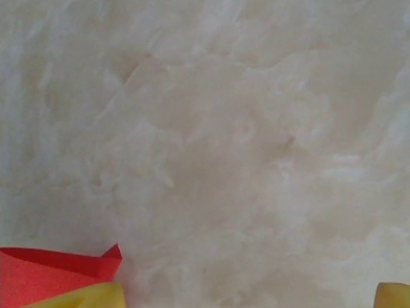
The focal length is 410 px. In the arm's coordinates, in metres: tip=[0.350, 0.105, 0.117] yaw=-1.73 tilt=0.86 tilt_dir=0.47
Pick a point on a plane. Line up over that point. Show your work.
Plane: pixel (49, 271)
Going straight down, the gripper lands at: (385, 269)
Offset right in the picture: about -0.194 m
Offset up in the picture: about -0.007 m
Picture right, in the arm's axes = (cos(yaw), sin(yaw)) = (cos(-1.73), sin(-1.73)) = (-0.159, -0.987)
Picture up, in the arm's axes = (-sin(yaw), cos(yaw)) = (0.987, -0.159)
Move = offset right * picture right + offset up * picture up = -0.194 * (-0.159, -0.987) + (-0.007) * (0.987, -0.159) = (0.024, 0.193) m
New position = tip + move = (0.350, 0.105) + (0.024, 0.193) = (0.374, 0.298) m
Length of the move = sqrt(0.024^2 + 0.193^2) = 0.194 m
Lined up to begin with (within 0.02 m)? 0.194 >= 0.02, so no
